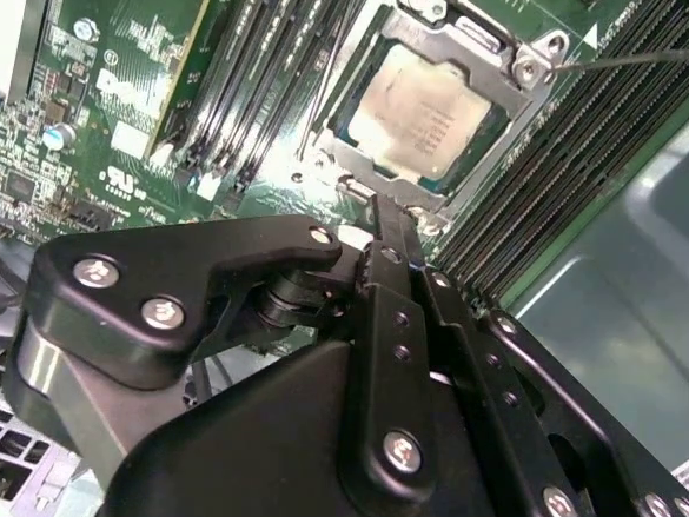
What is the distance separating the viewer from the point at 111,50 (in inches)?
6.87

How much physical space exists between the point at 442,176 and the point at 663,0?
0.095 meters

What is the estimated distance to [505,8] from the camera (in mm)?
161

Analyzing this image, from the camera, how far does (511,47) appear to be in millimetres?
165

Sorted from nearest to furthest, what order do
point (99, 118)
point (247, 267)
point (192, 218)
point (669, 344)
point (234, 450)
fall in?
1. point (234, 450)
2. point (247, 267)
3. point (669, 344)
4. point (99, 118)
5. point (192, 218)

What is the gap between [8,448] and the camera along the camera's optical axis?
0.704ft

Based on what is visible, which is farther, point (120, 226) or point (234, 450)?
point (120, 226)

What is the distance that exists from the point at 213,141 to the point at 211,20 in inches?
1.97

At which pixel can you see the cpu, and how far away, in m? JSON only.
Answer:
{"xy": [418, 118], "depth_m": 0.175}

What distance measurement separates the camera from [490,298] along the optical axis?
0.723 feet

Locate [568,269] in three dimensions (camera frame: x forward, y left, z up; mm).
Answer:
(206, -100, -5)

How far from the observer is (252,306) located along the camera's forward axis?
113mm

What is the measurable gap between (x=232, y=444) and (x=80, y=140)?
17.8 cm

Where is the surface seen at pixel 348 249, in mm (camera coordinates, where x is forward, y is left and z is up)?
(132, -1, 3)

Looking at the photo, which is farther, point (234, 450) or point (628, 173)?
point (628, 173)

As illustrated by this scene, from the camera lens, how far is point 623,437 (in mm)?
97

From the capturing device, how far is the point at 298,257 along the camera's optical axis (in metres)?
0.107

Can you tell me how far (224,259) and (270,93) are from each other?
4.26 inches
